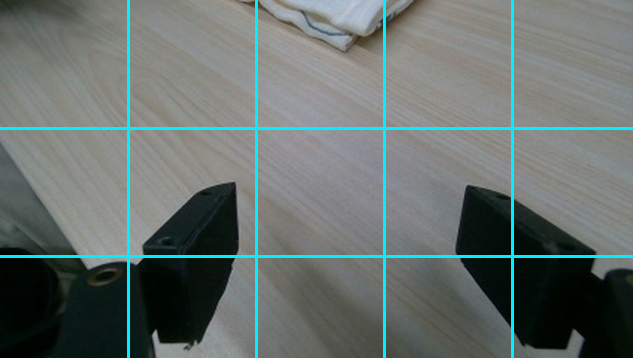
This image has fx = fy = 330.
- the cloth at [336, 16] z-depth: 17cm
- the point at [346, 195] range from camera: 13cm
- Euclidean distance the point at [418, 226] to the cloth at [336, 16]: 11cm
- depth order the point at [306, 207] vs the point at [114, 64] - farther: the point at [114, 64]
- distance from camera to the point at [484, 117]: 14cm
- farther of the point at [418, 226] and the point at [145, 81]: the point at [145, 81]
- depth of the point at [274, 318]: 12cm
